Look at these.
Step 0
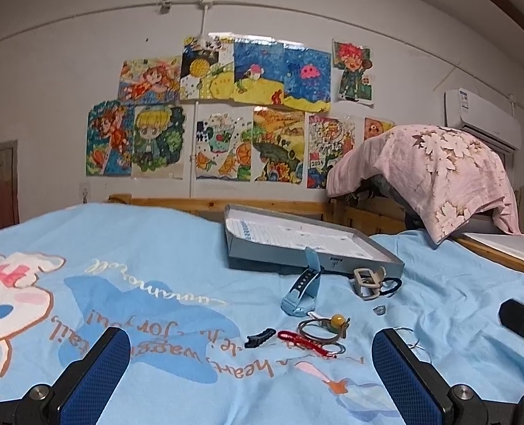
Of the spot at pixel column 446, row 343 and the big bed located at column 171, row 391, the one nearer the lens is the big bed located at column 171, row 391.
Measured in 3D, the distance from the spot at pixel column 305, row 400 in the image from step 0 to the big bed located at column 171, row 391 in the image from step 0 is 0.103m.
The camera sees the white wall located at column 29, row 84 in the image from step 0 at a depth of 1.107m.
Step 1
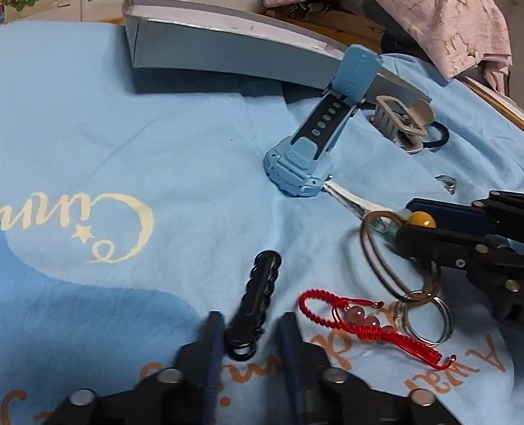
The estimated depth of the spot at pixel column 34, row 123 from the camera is 0.125m.
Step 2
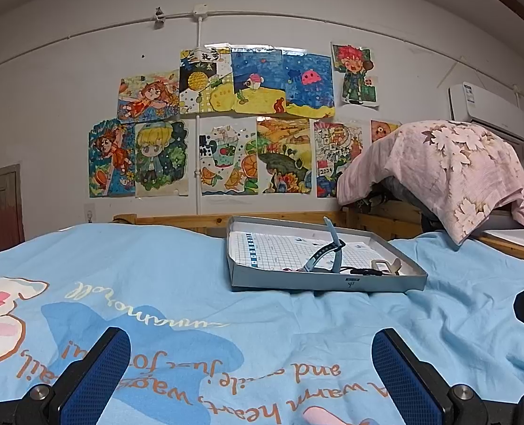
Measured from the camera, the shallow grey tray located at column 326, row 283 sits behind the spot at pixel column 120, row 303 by 0.132m.
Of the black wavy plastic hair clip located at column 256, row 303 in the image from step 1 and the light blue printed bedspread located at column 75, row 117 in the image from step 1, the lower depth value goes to the black wavy plastic hair clip.
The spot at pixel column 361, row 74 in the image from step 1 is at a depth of 0.145m.
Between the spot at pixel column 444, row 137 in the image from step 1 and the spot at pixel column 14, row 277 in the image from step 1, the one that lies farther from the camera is the spot at pixel column 444, row 137 in the image from step 1.
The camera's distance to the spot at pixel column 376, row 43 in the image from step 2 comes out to 1.372m.
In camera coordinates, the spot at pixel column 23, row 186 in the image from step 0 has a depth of 1.179m.
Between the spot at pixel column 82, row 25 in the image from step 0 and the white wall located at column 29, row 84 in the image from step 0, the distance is 0.427m.
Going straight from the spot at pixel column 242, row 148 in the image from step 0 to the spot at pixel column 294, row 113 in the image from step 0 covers 0.315m.
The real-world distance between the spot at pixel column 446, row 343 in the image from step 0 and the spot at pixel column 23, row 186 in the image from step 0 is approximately 1.791m.
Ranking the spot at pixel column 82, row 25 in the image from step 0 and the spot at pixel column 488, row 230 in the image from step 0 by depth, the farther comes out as the spot at pixel column 82, row 25 in the image from step 0.
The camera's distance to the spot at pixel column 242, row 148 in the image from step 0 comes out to 1.364m.
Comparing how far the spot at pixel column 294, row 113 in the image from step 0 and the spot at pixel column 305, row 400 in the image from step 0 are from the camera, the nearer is the spot at pixel column 305, row 400 in the image from step 0.
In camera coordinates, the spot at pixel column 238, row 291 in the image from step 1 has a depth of 0.108m.
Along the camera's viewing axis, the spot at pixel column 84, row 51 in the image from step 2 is 1.172m out.
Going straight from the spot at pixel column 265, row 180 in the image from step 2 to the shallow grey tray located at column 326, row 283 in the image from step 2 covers 0.963m.
